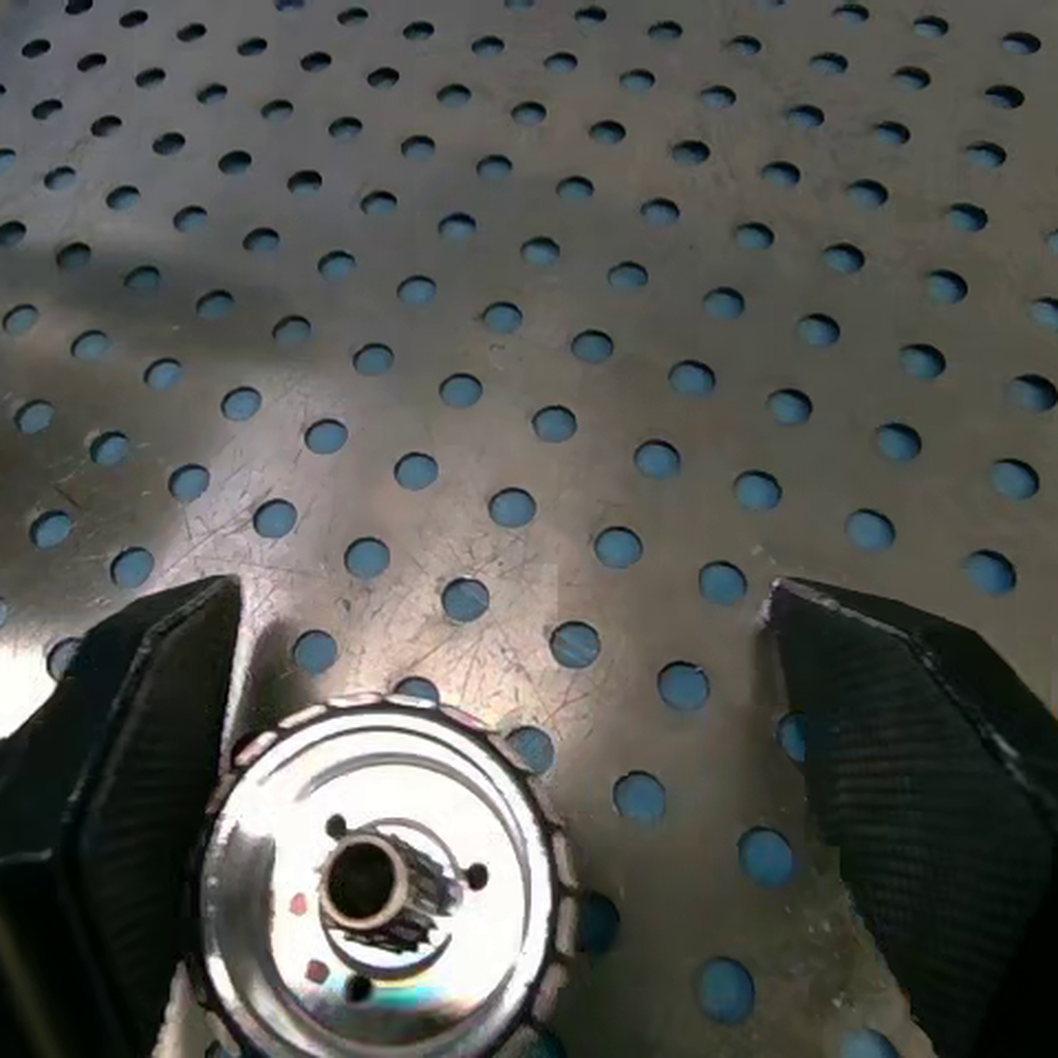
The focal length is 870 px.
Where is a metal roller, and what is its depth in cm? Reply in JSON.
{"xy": [384, 884], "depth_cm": 8.1}
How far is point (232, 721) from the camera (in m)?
0.110
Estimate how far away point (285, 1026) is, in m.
0.077
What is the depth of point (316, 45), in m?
0.167
